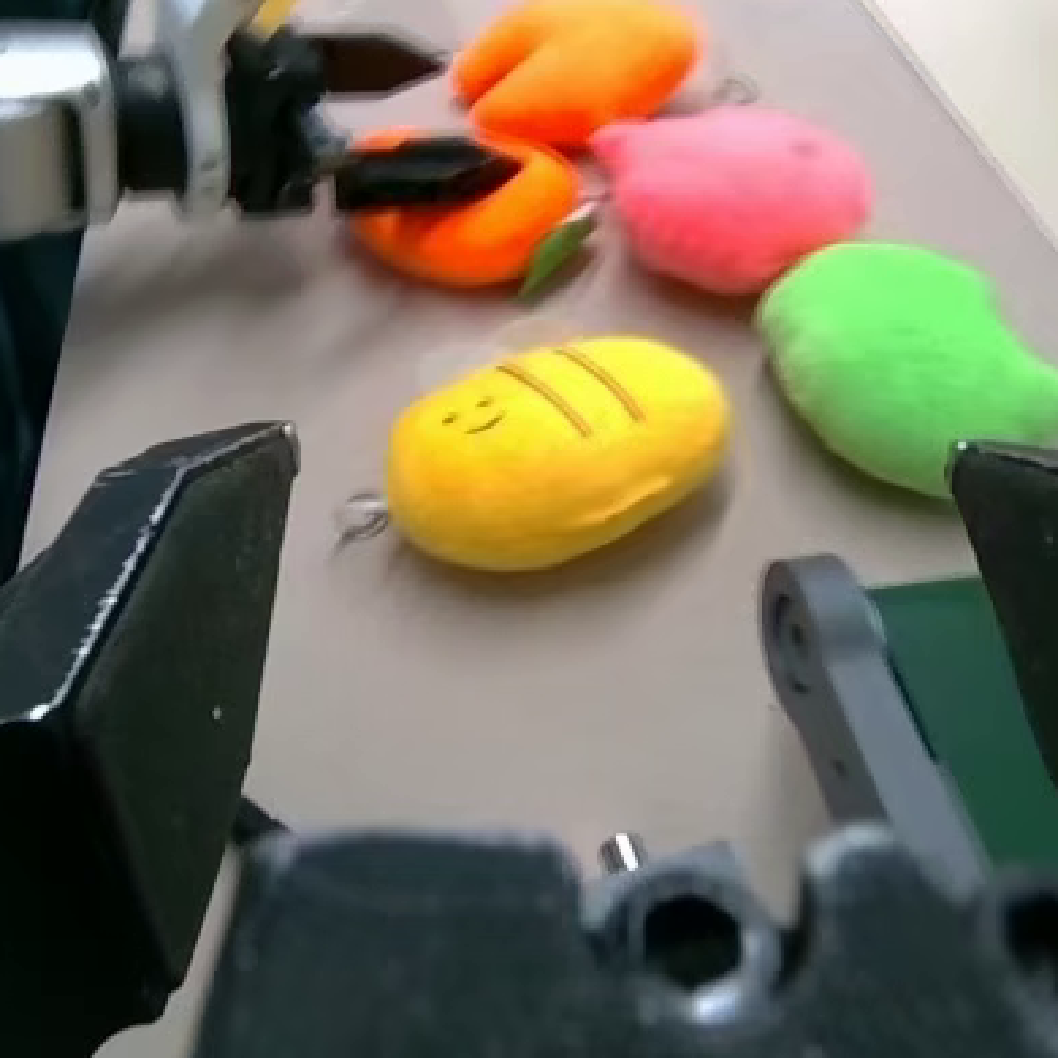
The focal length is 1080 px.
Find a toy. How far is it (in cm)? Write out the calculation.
Location: (546, 454)
Endpoints: (391, 515), (720, 389)
Span in pixels = √((720 − 391)² + (515 − 389)²) = 352 px
Real span ≈ 10.4 cm
Distance from the camera = focal length × real span / span in pixels = 1080 × 10.4 / 352 = 31.9 cm
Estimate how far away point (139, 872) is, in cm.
6.4
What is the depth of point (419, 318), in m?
0.398
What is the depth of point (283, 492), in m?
0.099
